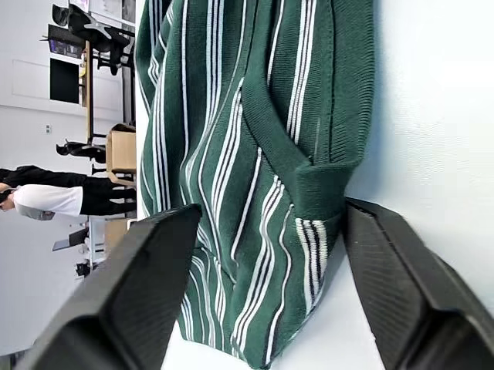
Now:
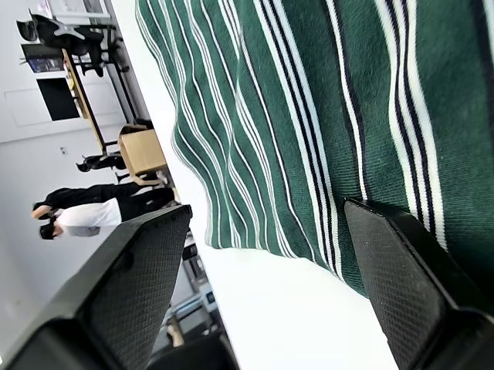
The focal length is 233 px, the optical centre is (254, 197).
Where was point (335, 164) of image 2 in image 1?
moved
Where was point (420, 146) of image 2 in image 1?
moved
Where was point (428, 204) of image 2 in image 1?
moved
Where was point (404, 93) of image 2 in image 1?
moved
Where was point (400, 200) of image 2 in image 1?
moved
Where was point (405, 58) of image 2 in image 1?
moved
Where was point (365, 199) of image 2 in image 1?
moved
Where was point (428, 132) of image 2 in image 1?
moved
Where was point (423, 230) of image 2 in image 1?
on the gripper
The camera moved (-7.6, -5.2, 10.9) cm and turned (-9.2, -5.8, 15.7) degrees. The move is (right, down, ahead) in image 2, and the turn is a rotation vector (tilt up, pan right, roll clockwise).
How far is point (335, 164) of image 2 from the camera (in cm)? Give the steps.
In image 1: it moved, so can't triangulate
Estimated depth ≈ 10.1 cm
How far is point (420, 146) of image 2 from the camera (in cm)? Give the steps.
In image 1: it moved, so can't triangulate
Estimated depth ≈ 7.4 cm
